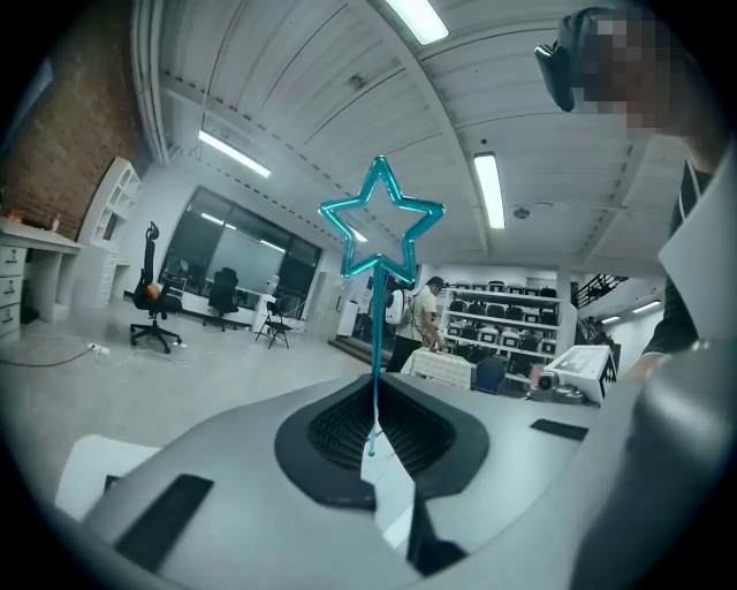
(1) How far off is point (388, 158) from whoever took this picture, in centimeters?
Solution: 191.7 cm
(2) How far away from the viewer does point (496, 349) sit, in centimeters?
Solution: 245.1 cm
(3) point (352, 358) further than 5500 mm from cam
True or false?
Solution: false
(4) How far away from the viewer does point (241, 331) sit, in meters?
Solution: 3.036 m
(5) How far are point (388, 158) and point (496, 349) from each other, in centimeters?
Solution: 328.5 cm
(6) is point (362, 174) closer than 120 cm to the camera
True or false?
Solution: false
